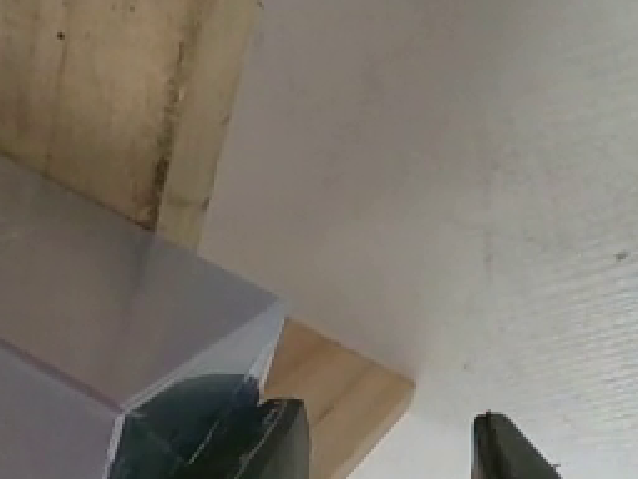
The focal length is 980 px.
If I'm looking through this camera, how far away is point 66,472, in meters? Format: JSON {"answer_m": 0.113}
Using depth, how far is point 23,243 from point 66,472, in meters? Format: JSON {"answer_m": 0.033}
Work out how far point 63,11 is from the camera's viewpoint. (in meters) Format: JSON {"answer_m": 0.140}
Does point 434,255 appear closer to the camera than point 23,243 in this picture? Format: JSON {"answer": false}
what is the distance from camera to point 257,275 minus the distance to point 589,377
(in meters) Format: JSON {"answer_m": 0.056}
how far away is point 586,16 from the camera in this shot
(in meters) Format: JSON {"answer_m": 0.315}
